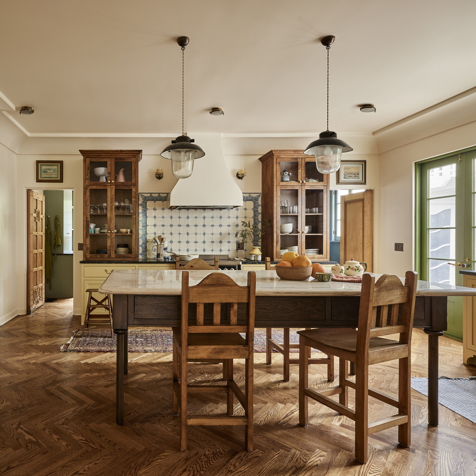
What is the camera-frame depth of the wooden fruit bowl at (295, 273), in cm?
248.2
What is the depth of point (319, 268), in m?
2.588
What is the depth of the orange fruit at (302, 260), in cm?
249.0
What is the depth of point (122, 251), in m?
5.195
